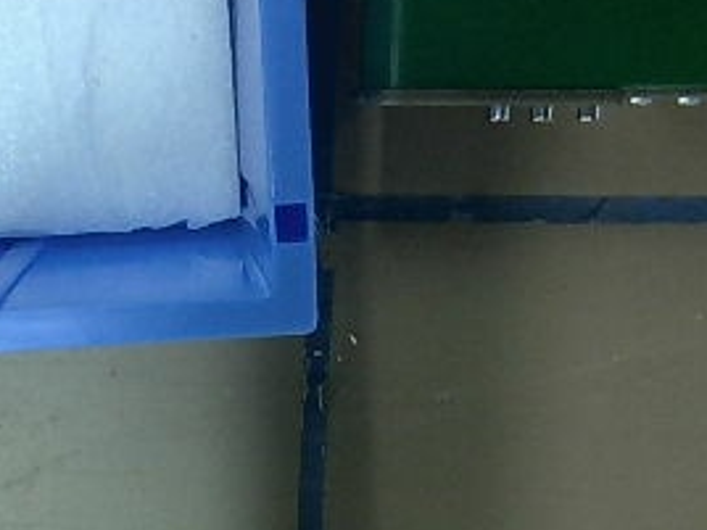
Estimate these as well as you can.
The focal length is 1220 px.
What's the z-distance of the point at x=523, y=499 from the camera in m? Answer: 0.495
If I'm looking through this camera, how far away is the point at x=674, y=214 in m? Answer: 0.488
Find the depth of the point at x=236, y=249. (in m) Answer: 0.406
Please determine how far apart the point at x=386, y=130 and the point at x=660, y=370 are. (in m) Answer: 0.143
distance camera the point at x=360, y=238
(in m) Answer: 0.472
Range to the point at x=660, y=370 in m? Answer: 0.496
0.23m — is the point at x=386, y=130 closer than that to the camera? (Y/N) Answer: N
